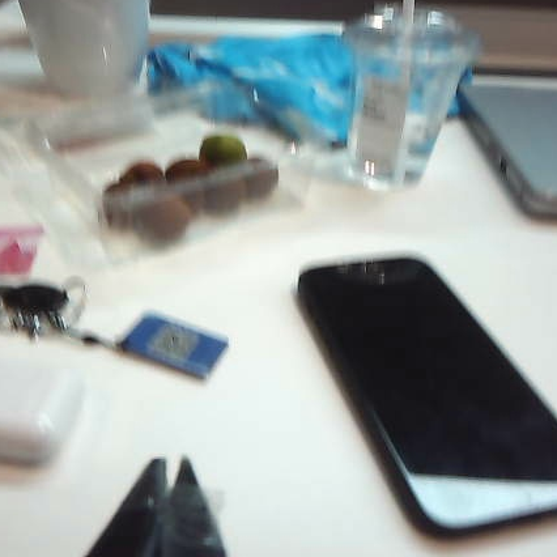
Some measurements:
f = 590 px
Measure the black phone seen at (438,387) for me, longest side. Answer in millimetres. It comes to about 161 mm.
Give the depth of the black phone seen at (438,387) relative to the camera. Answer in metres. It's roughly 0.272 m from the lens.
